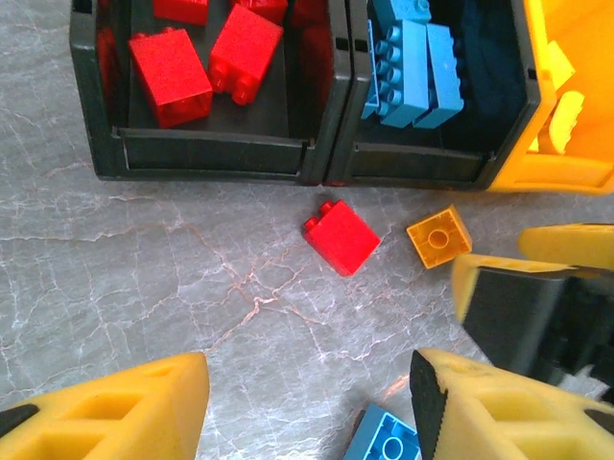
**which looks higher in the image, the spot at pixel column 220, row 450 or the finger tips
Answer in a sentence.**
In the image, the finger tips appear higher than the spot at pixel column 220, row 450.

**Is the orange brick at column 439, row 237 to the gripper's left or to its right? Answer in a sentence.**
To reach the orange brick at column 439, row 237, the hand has to go right.

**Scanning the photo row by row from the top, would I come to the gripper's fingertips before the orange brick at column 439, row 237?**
No.

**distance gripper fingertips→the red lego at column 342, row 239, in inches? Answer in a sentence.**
Measured from the fingertips, the red lego at column 342, row 239 is 5.8 in away.

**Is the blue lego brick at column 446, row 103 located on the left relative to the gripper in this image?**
no

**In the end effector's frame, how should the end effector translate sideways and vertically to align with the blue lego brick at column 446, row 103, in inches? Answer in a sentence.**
The in-plane displacement from the gripper axis to the blue lego brick at column 446, row 103 amounts to 3.7 in right and 1.6 in up.

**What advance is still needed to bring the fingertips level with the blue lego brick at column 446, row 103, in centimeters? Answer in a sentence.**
In the gripper's forward direction, the gap from the tips to the blue lego brick at column 446, row 103 measures 19.8 cm.

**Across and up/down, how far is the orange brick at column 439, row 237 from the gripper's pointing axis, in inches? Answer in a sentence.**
To line the gripper up with the orange brick at column 439, row 237 in its own frame, it should move 3.5 in right and 1.6 in down.

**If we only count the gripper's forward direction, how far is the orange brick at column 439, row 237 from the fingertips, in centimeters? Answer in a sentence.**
Measured along the approach axis, the fingertips are short of the orange brick at column 439, row 237 by 15.8 cm.

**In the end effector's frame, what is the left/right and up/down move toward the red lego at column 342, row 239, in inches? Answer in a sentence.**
In the gripper's own frame, pointing the fingers straight at the red lego at column 342, row 239 calls for a shift of 0.8 in right and 1.4 in down.

